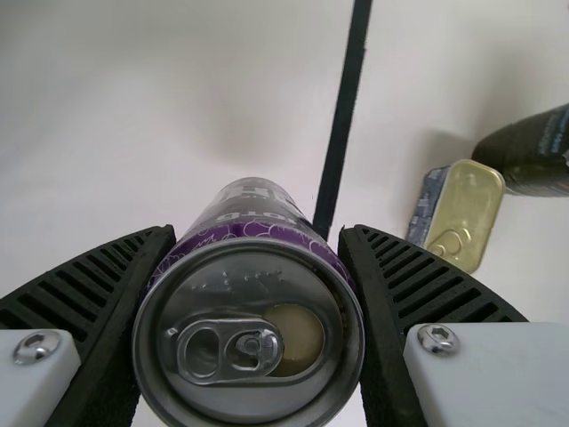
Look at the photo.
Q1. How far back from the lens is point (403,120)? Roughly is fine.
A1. Point (403,120) is at a depth of 35 cm.

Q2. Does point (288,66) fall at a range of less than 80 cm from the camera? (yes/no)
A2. Yes

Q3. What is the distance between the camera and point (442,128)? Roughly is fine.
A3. Measured from the camera, point (442,128) is 35 cm away.

